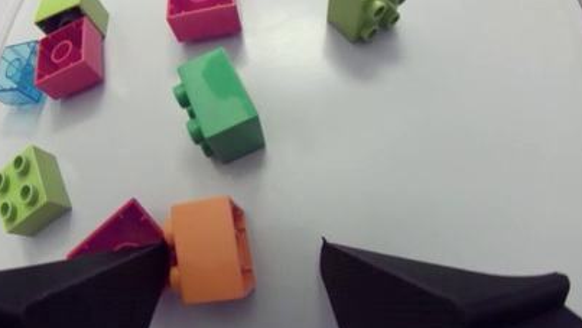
Where along the depth axis is the red brick at [120, 230], counting from the camera? I need it in cm. -> 10.7 cm
What's nearer the camera in this picture, point [319, 49] or the green brick at [220, 106]? -> the green brick at [220, 106]
Looking at this photo, what's the depth of point [384, 149]? I need it in cm. -> 13.4 cm
what depth is the orange brick at [215, 250] at
I need it in cm. -> 8.8 cm
What's the range from the camera to point [200, 68]? I need it in cm. -> 11.0 cm
Depth estimate for point [266, 28], please. I need it in cm. -> 15.1 cm
Is point [438, 133] less than 6 cm from the camera? -> no
